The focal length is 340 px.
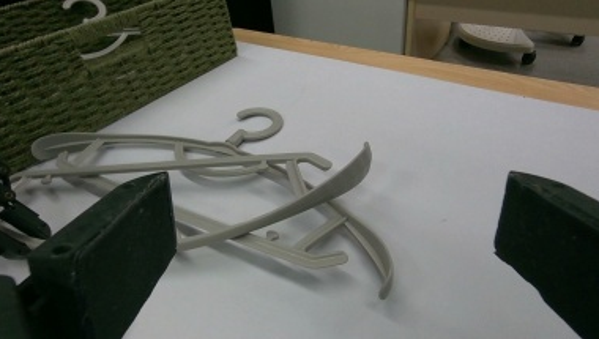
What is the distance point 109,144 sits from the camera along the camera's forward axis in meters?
0.403

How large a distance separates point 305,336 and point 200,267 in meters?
0.096

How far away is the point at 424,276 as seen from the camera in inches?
9.19

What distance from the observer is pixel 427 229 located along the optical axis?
0.859 ft

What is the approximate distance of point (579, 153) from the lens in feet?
1.001

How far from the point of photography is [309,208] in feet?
0.886

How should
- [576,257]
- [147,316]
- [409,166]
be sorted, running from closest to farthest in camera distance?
[576,257]
[147,316]
[409,166]

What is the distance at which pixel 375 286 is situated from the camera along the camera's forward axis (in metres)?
0.233

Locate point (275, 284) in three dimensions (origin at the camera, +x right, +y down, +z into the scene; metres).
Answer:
(-0.017, 0.081, 0.243)

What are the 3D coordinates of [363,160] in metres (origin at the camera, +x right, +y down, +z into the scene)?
(0.051, -0.008, 0.273)

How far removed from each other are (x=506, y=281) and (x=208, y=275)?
0.206 meters

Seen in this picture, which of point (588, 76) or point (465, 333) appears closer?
point (465, 333)

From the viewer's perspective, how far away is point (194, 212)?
1.004ft

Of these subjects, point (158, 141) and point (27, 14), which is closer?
point (158, 141)

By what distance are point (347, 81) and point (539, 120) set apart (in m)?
0.224

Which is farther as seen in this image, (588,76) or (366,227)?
(588,76)

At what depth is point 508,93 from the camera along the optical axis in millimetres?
401

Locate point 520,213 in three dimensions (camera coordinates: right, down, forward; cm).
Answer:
(5.3, 1.1, 8.1)

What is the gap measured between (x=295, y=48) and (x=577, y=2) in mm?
1100

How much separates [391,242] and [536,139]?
193 mm

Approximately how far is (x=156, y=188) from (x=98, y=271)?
0.95 inches

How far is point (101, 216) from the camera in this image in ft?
0.223

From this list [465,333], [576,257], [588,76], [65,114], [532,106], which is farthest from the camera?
[588,76]
